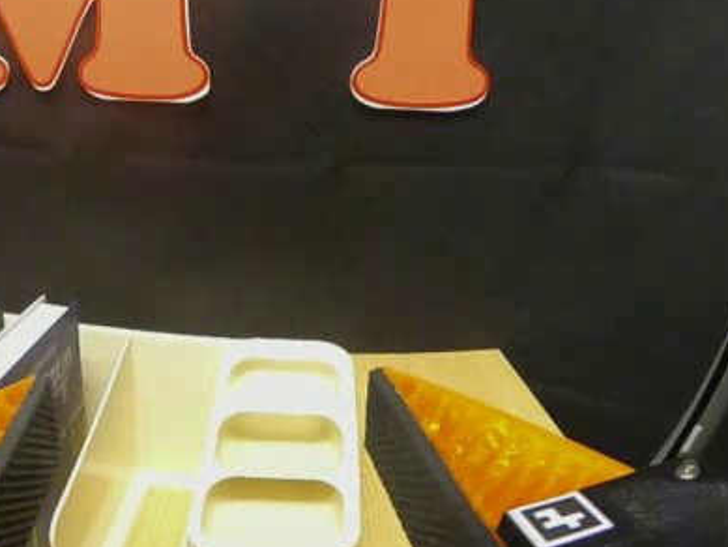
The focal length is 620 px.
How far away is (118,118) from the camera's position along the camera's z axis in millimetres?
625

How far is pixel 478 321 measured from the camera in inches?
31.30

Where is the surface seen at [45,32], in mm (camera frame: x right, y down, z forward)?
(-359, -308, 564)

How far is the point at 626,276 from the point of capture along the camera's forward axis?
2.534ft

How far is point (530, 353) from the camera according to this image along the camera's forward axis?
82.3 cm

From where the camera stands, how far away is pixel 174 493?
20.71 inches

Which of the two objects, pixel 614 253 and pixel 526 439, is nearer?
pixel 526 439

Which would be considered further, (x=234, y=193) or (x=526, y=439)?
(x=234, y=193)

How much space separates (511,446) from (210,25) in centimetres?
60.0

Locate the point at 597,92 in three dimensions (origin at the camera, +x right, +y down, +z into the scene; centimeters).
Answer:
(29.0, -21.7, 65.1)

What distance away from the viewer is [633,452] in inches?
37.14

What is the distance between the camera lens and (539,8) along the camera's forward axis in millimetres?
596

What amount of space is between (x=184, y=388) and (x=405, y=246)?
338 mm

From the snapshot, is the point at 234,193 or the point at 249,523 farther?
the point at 234,193

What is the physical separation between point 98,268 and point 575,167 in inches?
24.18

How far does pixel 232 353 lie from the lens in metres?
0.475

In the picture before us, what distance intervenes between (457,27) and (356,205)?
255mm

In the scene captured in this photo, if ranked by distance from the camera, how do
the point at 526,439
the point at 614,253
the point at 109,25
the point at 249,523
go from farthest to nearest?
the point at 614,253 → the point at 109,25 → the point at 249,523 → the point at 526,439

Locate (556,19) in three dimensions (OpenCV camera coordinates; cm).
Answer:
(23.7, -30.1, 60.4)

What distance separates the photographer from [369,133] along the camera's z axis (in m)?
0.654

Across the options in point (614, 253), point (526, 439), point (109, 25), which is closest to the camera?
point (526, 439)

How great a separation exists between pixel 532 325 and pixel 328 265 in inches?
11.77

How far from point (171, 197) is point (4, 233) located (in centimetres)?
25.0
